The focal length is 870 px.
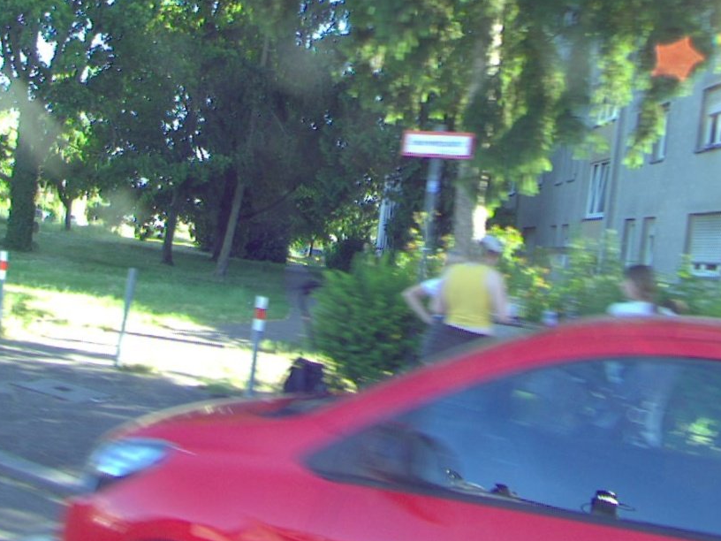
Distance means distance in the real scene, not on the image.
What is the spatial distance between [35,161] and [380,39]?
22.2 meters

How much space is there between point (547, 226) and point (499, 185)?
21573mm

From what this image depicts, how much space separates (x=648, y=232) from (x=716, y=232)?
3224 millimetres

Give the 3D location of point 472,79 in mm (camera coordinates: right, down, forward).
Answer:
(1236, -2102, 10159)

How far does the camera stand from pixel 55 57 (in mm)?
26387

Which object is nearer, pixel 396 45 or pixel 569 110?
pixel 396 45

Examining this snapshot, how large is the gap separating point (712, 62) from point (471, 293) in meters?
4.05

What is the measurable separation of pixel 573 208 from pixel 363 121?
23.4 ft

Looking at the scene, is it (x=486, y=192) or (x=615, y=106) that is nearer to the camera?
(x=486, y=192)

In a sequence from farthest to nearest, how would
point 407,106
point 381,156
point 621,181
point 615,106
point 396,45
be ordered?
1. point 381,156
2. point 621,181
3. point 407,106
4. point 615,106
5. point 396,45

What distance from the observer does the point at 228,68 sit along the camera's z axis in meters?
30.5

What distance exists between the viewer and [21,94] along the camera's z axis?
78.5ft

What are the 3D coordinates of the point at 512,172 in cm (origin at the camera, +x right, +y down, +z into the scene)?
(144, -92, 883)

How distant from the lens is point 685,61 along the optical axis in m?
8.77

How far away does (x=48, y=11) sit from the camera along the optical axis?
70.8 ft

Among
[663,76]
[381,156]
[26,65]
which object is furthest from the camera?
[26,65]

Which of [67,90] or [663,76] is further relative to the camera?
[67,90]

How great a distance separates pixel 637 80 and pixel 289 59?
19.9m

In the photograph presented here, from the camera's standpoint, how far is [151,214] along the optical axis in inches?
1739

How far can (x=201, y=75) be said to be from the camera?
1197 inches

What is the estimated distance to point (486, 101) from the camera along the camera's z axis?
9439mm

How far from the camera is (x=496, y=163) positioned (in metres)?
8.89

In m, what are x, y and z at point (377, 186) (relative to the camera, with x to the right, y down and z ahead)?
(0.52, -2.87, 30.84)
